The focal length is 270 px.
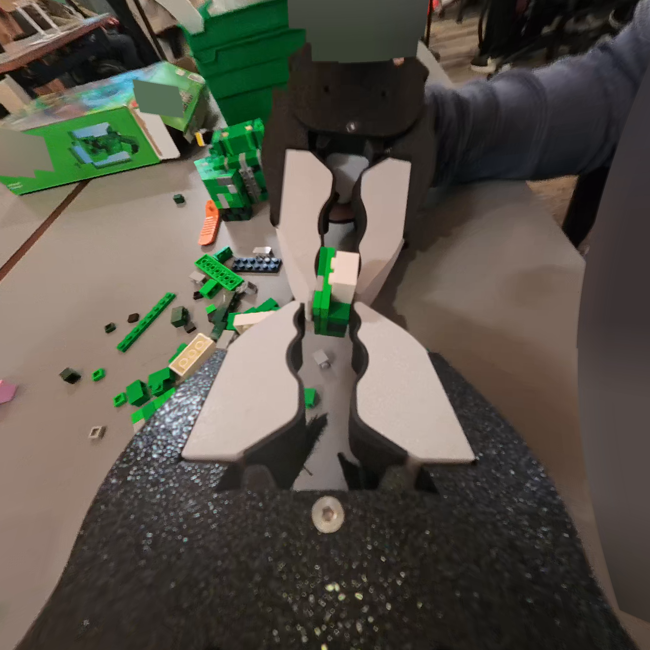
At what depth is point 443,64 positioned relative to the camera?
7.791ft

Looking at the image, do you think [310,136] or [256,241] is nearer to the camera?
[310,136]

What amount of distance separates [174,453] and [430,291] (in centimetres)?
19.5

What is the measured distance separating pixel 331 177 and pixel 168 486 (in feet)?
0.492

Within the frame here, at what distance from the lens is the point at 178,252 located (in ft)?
0.963

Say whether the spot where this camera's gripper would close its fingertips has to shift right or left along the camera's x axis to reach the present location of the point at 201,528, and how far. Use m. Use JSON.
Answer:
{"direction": "left", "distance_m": 0.022}

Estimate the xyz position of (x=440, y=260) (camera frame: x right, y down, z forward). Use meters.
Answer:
(0.096, -0.053, 0.225)

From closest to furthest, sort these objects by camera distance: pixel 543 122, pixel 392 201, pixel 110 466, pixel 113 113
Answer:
pixel 392 201
pixel 110 466
pixel 543 122
pixel 113 113

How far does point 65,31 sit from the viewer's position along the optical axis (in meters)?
1.781

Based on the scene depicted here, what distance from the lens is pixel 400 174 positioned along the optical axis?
0.147m

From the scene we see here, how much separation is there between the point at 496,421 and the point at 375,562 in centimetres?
4.7

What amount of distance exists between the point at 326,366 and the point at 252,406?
0.369 ft

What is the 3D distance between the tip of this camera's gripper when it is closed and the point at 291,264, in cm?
3.2

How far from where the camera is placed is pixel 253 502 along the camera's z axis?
0.168 ft

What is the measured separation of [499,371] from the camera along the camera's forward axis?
16.8 centimetres

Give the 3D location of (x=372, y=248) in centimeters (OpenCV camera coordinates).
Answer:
(2.6, -4.2, 14.8)

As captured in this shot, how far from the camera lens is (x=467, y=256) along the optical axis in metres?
0.222

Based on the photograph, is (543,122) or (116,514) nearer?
(116,514)

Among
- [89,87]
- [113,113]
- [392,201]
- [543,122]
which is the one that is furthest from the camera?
[89,87]

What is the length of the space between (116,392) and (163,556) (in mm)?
209

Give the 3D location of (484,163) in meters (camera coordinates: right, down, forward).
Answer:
(0.147, -0.149, 0.252)

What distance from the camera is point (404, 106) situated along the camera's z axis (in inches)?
5.62

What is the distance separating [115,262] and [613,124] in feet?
1.618

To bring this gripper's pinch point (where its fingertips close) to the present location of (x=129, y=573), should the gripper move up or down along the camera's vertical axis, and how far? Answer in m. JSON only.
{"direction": "down", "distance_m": 0.048}

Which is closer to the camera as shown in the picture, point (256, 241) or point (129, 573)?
point (129, 573)

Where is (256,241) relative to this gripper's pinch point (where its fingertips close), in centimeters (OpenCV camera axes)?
(-7.1, -7.6, 13.7)

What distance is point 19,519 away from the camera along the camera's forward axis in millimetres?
167
